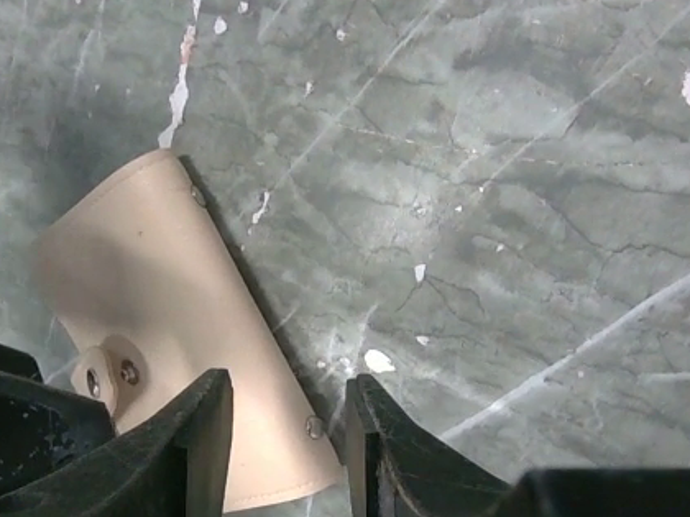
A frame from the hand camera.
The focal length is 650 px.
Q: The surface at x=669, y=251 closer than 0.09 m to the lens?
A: Nope
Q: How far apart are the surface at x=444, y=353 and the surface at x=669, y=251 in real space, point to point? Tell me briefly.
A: Around 0.056 m.
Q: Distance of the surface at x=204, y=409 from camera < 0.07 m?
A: Nope
